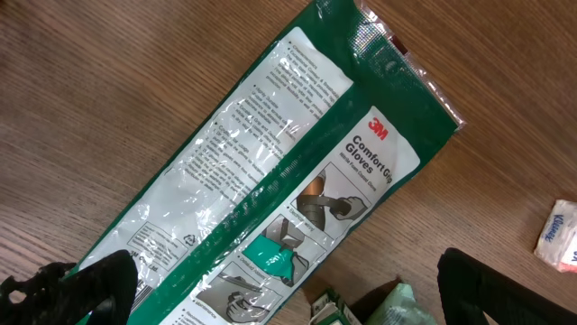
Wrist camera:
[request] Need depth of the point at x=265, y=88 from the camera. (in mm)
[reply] 184 mm from the camera.
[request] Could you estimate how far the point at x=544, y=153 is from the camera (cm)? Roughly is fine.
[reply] Roughly 24 cm from the viewpoint.
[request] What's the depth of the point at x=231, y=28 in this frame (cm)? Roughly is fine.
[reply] About 19 cm from the camera.
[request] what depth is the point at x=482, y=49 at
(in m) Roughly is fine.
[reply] 0.21 m from the camera.
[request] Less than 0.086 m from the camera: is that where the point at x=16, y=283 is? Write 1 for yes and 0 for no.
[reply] 0
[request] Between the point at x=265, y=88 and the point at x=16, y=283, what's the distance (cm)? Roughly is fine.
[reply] Straight line: 21 cm.
